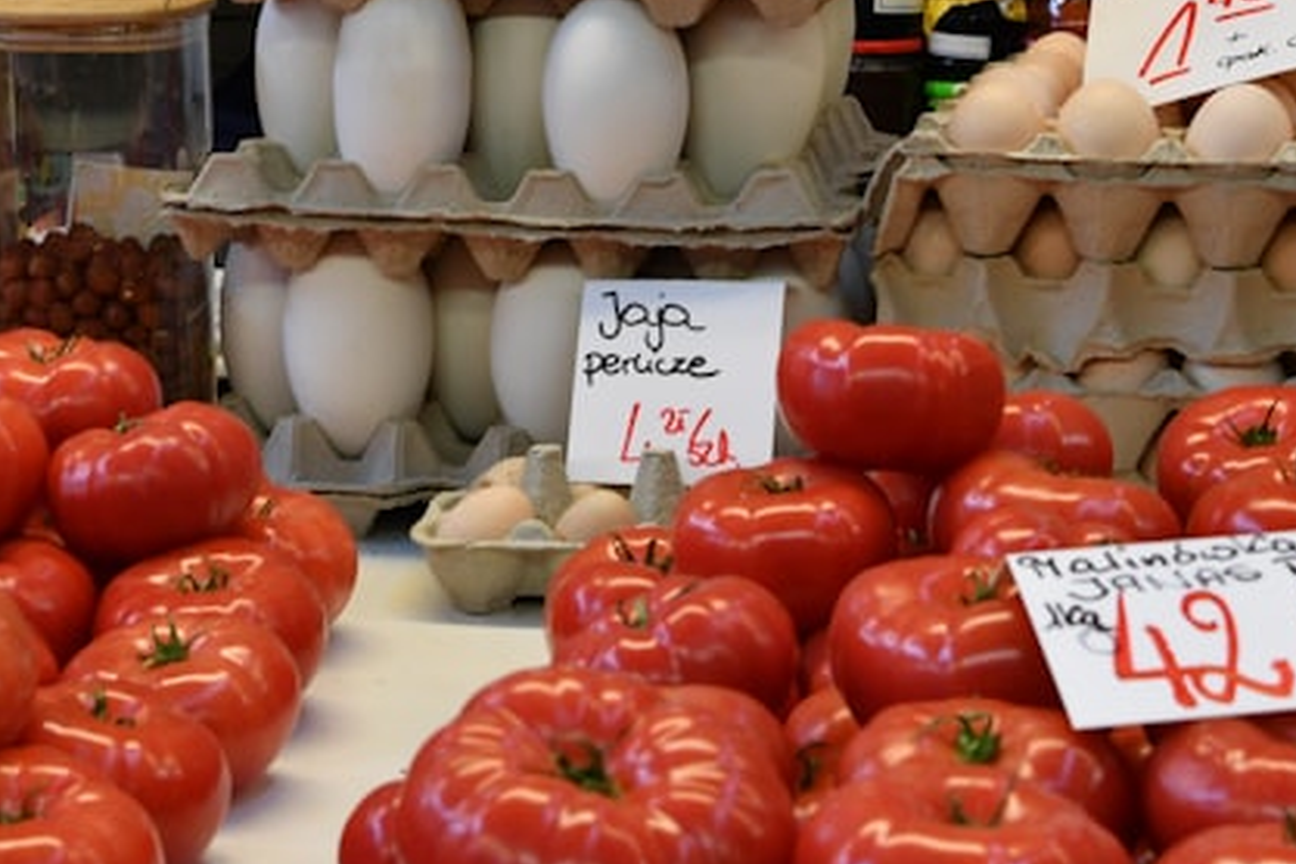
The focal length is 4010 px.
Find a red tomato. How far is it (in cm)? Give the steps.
Position in the image: (601, 831)
Endpoints: (396, 815), (787, 843)
Span in pixels = √((787 - 396)² + (843 - 815)²) = 392 px
Real span ≈ 10.9 cm
Depth = focal length · real span / span in pixels = 4010 · 10.9 / 392 = 111.5 cm
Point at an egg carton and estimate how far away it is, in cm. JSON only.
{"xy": [1278, 318], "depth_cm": 152.4}
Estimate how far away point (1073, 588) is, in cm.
117.8
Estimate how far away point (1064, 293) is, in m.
1.540
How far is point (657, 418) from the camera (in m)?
1.538
